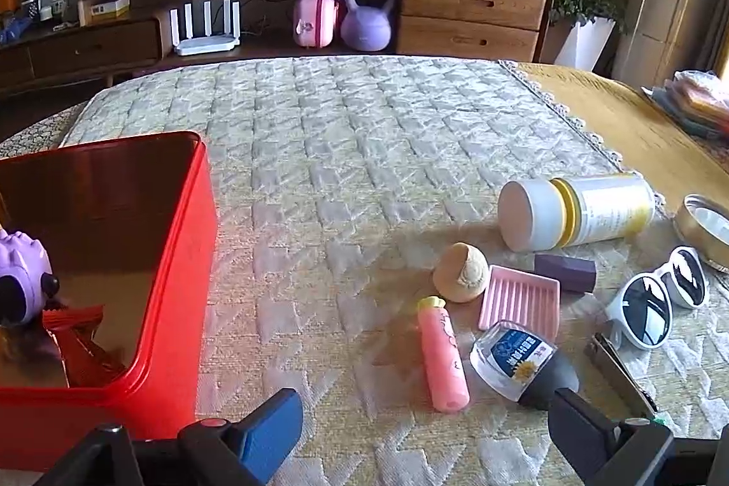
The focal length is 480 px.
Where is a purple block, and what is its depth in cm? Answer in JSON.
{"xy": [577, 275], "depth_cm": 27.0}
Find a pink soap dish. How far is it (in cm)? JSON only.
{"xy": [521, 298], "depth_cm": 26.5}
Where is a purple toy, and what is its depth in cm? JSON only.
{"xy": [22, 261], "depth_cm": 17.9}
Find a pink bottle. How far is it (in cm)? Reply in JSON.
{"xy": [447, 381], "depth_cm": 20.9}
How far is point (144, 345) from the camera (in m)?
0.143
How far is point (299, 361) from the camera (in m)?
0.221
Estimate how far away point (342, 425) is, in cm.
20.0
